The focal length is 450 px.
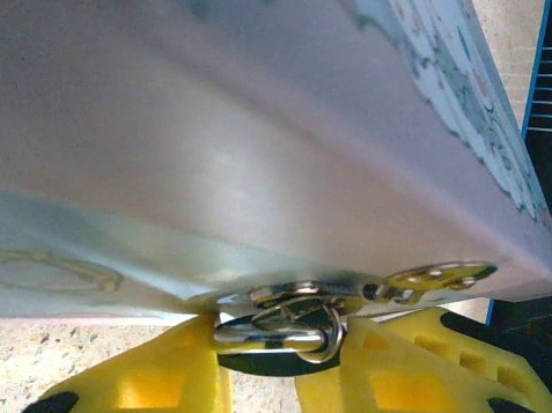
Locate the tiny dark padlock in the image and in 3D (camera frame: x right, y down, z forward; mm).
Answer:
[276,363], at (0, 31, 89)

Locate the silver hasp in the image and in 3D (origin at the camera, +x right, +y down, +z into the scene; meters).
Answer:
(304,292), at (0.005, 0.015, 0.078)

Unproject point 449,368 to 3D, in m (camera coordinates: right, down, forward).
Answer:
(0.027, 0.025, 0.072)

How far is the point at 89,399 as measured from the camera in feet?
0.21

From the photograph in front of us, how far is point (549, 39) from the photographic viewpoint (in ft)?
1.97

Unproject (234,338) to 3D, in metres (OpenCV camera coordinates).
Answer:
(-0.007, 0.023, 0.081)

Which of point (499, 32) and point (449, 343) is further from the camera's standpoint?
point (499, 32)

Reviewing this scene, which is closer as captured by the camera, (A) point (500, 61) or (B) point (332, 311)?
(B) point (332, 311)

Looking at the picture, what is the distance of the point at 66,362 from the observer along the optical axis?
0.15 meters

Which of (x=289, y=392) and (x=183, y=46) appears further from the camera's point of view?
(x=289, y=392)

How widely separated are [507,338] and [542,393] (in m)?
0.02

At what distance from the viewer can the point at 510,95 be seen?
499 millimetres

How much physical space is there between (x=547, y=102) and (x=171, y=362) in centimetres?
67.7

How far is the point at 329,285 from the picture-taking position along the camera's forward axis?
0.263 ft

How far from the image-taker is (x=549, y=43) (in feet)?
1.97

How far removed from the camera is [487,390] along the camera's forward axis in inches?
2.58

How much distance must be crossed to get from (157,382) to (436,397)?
4.3 cm

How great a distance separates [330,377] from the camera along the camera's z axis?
0.271ft
